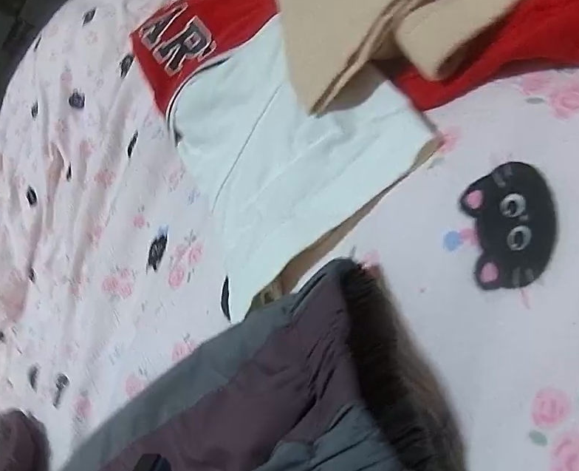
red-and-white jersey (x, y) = (284, 117)
